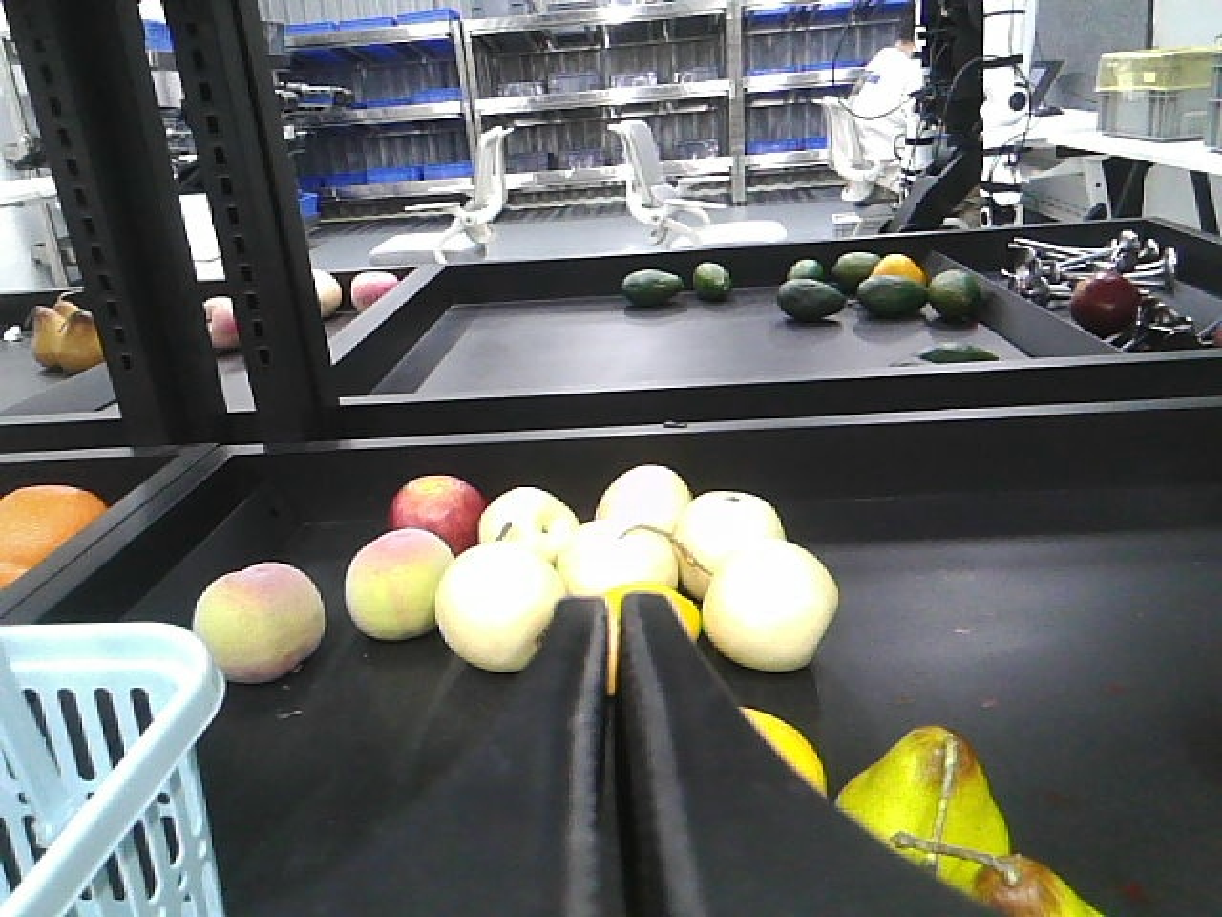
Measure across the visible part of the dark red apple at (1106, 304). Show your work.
Real size ≈ 7.6 cm
Opposite edges: (1077, 284), (1132, 321)
Size in the image = √((1132 − 1077)² + (321 − 284)²) = 66 px
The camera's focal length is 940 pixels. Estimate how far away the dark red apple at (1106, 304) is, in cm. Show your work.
Distance from the camera = focal length × real size ÷ size in the image = 940 × 7.6 ÷ 66 = 108.2 cm
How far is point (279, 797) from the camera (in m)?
0.520
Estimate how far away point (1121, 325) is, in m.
1.131
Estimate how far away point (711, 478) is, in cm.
80.7
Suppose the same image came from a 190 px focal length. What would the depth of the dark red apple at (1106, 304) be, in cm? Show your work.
Distance from the camera = focal length × real size ÷ size in the image = 190 × 7.6 ÷ 66 = 21.9 cm
